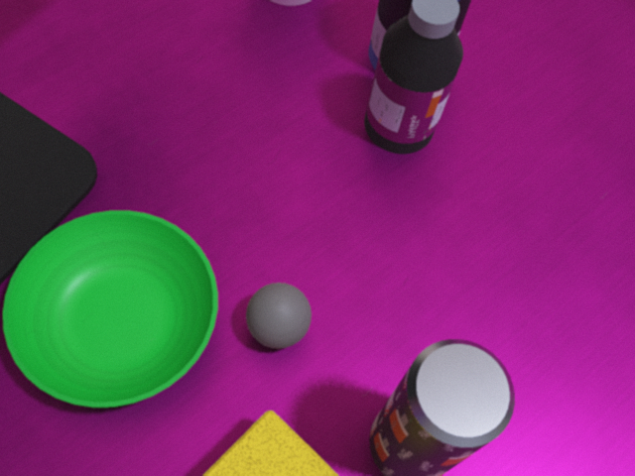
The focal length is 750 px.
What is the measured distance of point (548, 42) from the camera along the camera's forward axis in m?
0.638

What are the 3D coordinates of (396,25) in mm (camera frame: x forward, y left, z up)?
(501, -52, 142)

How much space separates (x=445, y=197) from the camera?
562mm

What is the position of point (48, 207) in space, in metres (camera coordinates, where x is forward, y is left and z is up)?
(0.521, 0.186, 0.021)

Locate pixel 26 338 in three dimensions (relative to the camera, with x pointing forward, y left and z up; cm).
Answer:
(46.7, 18.1, -6.3)

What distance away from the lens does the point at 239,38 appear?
0.613m

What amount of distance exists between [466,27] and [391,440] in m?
0.378

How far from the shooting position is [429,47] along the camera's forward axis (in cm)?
48.3

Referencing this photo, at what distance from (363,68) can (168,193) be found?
19.1 centimetres

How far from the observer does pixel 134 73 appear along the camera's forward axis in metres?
0.589

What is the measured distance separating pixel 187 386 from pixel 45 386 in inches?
3.42

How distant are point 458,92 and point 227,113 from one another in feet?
0.611

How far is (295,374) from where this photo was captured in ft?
1.617

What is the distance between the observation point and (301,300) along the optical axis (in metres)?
0.476

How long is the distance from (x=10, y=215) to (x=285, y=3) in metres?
0.282

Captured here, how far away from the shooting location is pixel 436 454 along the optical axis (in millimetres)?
374

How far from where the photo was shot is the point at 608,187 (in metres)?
0.578
